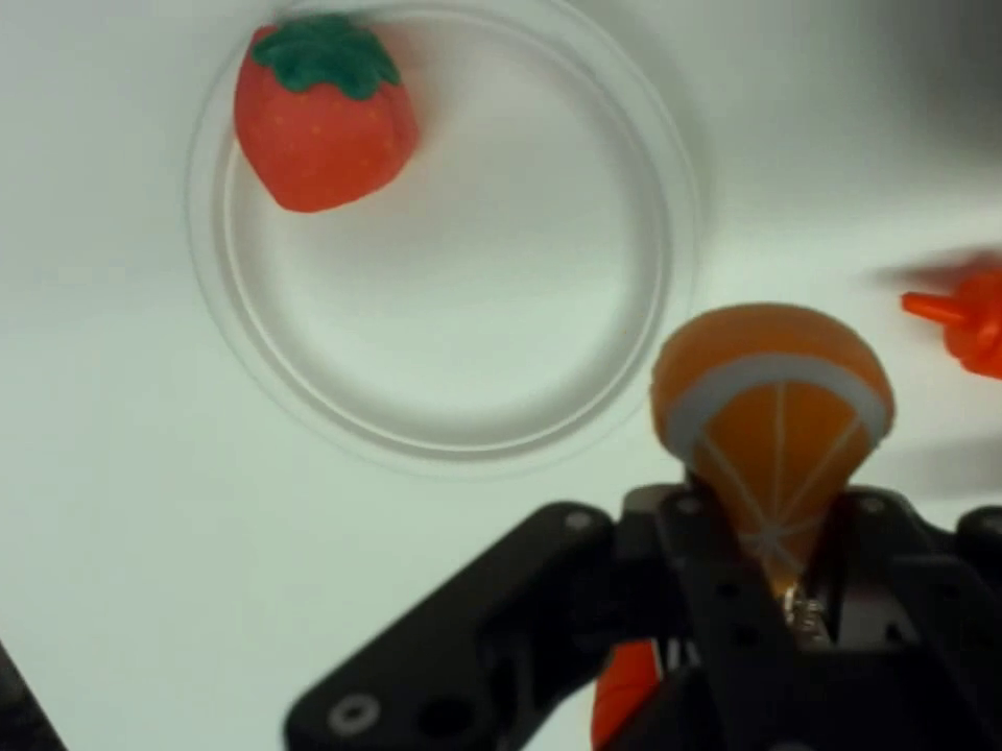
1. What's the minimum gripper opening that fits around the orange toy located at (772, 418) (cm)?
roughly 4.1 centimetres
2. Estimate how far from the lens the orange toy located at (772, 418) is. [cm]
roughly 13.6 centimetres
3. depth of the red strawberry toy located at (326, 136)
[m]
roughly 0.218 metres
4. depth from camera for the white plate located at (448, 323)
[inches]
roughly 11.2 inches
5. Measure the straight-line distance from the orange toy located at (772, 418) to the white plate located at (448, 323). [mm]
roughly 174 millimetres
